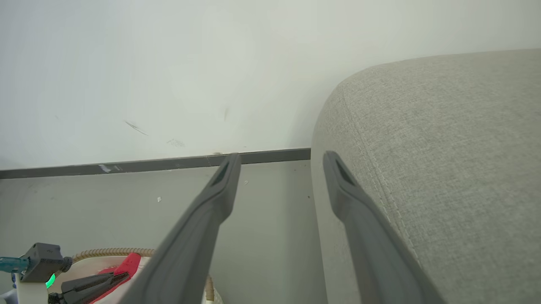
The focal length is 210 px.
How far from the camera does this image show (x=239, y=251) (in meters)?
0.481

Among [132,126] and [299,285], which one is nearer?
[299,285]

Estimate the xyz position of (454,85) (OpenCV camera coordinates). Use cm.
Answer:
(18.1, -8.2, 20.0)

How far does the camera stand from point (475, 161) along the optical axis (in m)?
0.141

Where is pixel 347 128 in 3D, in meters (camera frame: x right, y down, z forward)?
(0.084, -0.044, 0.228)

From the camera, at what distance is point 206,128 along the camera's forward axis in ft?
1.749

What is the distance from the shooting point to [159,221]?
54.4 centimetres

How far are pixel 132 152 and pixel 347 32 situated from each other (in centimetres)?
61.2

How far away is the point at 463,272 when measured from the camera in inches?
4.30

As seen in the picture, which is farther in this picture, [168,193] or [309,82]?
[168,193]

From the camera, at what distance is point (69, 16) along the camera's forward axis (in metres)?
0.343

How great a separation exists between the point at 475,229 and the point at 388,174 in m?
0.063

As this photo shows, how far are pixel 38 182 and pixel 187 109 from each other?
0.646 m

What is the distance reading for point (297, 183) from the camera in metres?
0.590

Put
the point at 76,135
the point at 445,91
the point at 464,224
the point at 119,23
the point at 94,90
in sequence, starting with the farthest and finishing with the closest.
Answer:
the point at 76,135 > the point at 94,90 > the point at 119,23 > the point at 445,91 > the point at 464,224

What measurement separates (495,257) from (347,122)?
164 mm

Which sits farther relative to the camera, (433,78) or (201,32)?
(201,32)

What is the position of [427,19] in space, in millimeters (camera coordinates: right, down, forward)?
(265, -253, 342)

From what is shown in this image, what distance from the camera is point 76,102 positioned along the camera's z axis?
0.474m

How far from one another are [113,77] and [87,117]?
6.19 inches

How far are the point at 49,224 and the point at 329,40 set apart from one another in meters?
0.840

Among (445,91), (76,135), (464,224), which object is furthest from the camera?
(76,135)

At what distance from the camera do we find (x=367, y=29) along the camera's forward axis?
0.360m
